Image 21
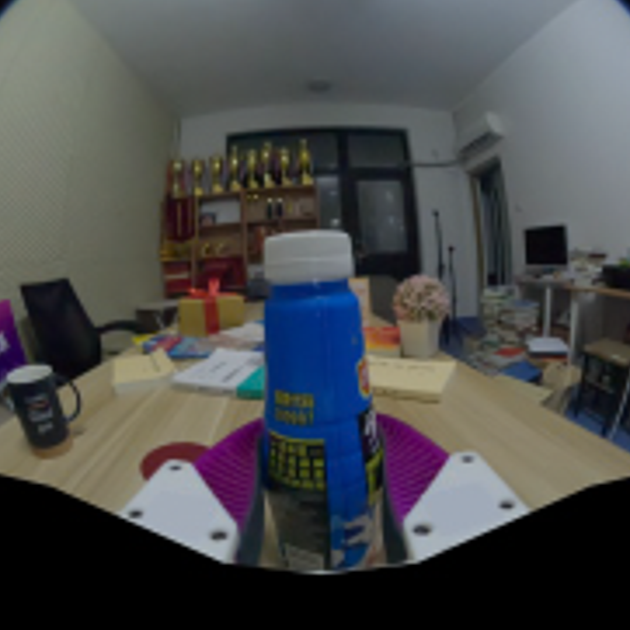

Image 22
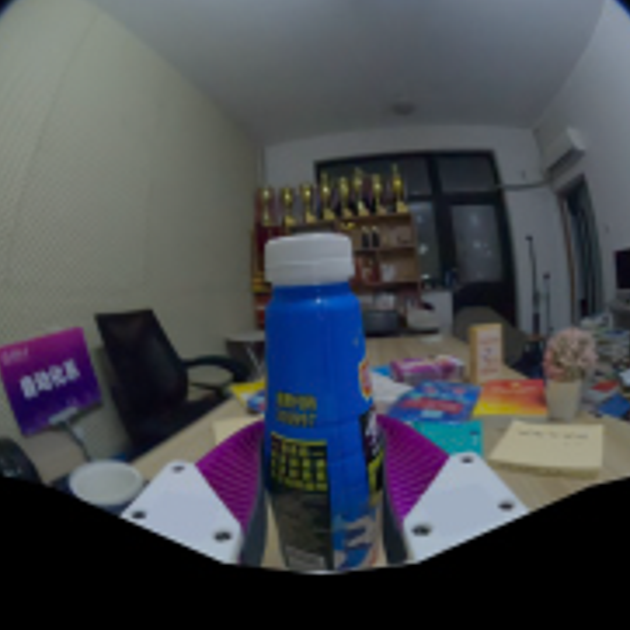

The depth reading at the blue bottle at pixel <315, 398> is 0.1 meters.
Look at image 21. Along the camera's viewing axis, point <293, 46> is 1.9 meters out.
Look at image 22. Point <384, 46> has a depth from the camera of 1.7 meters.
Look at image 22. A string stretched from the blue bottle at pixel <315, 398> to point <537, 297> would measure 3.8 meters.
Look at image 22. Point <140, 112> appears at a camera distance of 1.5 meters.
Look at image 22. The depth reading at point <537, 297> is 2.9 meters.
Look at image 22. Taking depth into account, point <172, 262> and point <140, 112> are 1.2 meters apart.
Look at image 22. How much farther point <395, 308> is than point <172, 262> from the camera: 1.1 meters.
